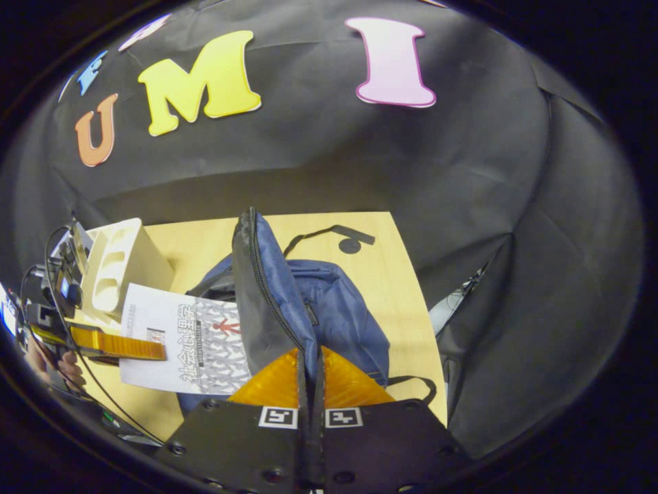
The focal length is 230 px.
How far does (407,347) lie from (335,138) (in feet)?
1.657

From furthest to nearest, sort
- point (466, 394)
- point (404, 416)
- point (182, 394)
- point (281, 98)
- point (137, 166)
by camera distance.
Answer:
point (466, 394) > point (137, 166) > point (281, 98) > point (182, 394) > point (404, 416)

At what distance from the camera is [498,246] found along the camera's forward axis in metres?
0.599

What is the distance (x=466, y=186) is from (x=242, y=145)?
0.568 m

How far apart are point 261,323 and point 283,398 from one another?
0.080 meters

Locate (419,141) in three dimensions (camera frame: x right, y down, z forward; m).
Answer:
(0.208, -0.274, 0.436)

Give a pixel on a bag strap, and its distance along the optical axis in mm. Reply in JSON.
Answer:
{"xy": [354, 234], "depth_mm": 582}

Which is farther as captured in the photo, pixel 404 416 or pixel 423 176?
pixel 423 176

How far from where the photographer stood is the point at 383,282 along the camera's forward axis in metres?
0.477

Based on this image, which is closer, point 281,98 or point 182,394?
point 182,394

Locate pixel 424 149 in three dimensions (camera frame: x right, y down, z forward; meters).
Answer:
(0.225, -0.261, 0.451)

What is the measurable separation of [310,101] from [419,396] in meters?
0.673

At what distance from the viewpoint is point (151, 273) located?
388mm

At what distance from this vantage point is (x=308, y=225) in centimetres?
62.3

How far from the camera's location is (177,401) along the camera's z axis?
0.819ft

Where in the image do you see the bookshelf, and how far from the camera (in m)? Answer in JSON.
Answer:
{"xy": [114, 268], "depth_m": 0.326}

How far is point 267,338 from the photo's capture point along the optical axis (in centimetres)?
14.5

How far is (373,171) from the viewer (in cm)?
52.2

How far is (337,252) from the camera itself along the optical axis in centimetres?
54.2

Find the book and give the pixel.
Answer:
(184, 339)
